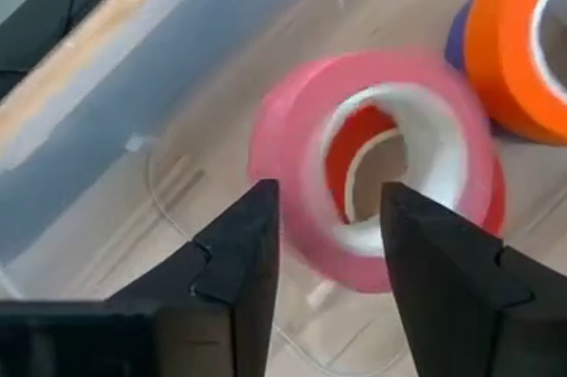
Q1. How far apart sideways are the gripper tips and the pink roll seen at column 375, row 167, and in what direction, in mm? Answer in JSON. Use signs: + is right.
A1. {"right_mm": 20}

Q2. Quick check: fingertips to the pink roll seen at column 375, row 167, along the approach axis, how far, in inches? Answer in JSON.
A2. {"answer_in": 2}

